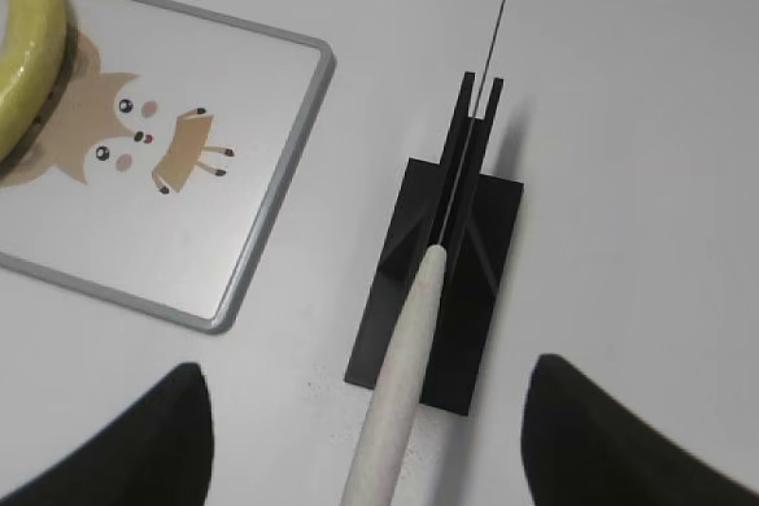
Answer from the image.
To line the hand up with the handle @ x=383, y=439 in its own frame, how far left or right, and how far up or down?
right: 0.3 in; down: 3.3 in

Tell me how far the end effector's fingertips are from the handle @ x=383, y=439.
5.0 in

